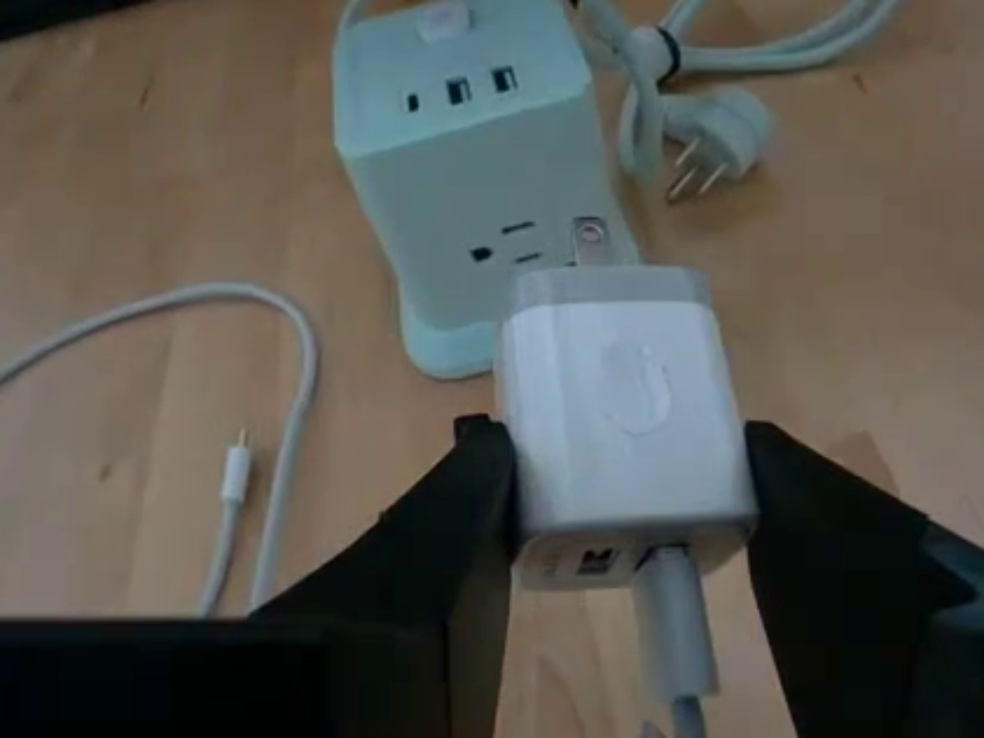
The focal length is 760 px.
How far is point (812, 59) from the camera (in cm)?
30.8
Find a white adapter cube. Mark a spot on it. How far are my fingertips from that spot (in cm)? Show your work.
Where the fingertips would meet: pixel (620, 458), depth ≈ 11.0 cm
White adapter cube: pixel (468, 127), depth ≈ 18.7 cm
Ahead = object depth − fingertip depth = 18.7 − 11.0 = 7.7 cm
Right of the fingertips ≈ -3.0 cm
Down from the fingertips ≈ -6.8 cm
Total distance = √(ahead² + right² + down²) = √(7.7² + (-3.0)² + (-6.8)²) = 10.7 cm
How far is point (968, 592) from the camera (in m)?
0.060
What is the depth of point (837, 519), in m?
0.075
